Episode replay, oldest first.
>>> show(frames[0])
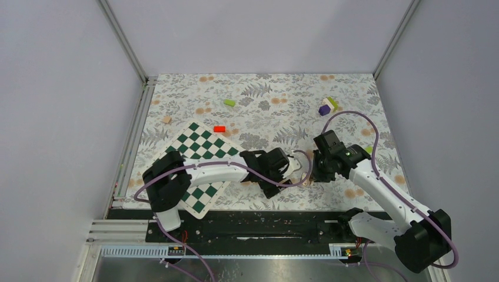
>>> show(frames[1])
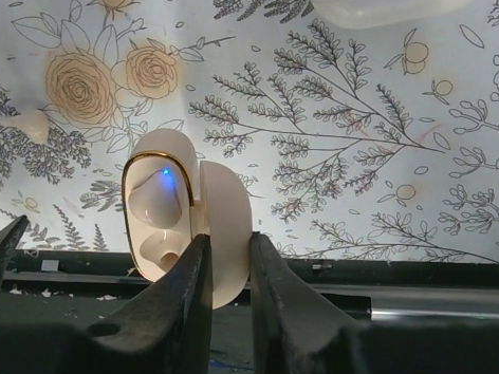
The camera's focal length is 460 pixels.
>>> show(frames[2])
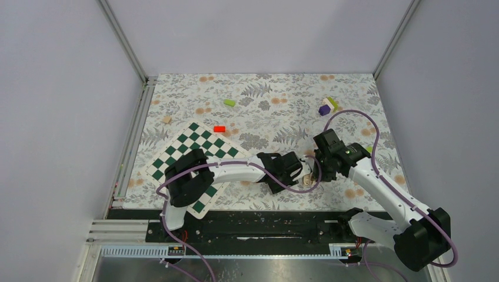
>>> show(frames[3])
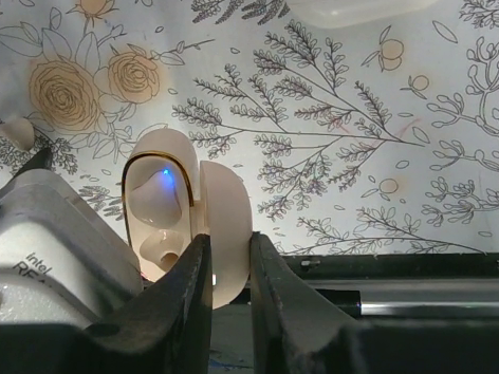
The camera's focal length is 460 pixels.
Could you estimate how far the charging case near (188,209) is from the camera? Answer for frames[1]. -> 5.7 inches
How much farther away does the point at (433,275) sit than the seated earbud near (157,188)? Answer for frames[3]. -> 5.1 inches
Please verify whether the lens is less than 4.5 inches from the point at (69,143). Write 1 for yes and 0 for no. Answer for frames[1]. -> 0
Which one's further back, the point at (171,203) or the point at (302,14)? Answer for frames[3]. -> The point at (302,14)
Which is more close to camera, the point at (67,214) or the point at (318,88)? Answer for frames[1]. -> The point at (318,88)
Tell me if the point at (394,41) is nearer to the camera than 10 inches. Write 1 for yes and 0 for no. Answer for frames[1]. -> 1
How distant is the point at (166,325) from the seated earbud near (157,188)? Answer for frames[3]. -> 2.8 inches
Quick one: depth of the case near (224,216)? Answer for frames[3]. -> 5.5 inches
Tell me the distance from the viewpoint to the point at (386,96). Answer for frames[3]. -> 8.3 inches
